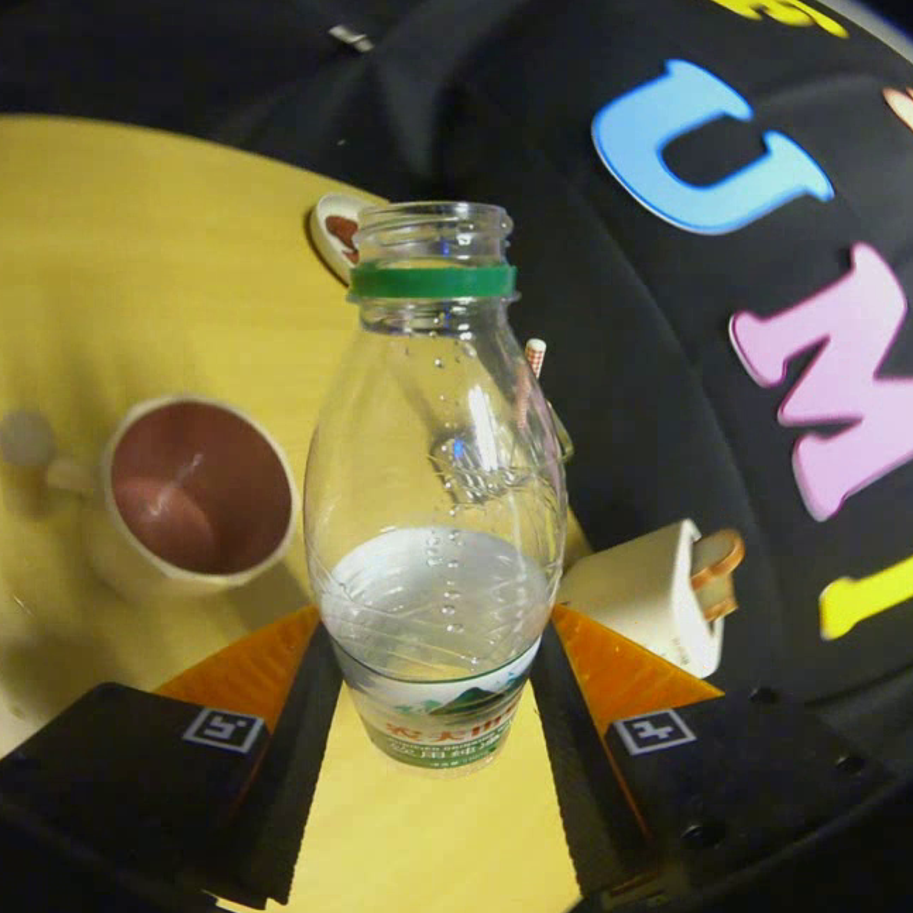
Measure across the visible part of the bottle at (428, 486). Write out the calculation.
Actual size ≈ 5.6 cm
Edge pixels: (304, 486), (563, 486)
Size in the image = 563 - 304 = 259 px
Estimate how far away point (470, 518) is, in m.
0.088
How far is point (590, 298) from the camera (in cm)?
60.0
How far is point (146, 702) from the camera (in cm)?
6.5
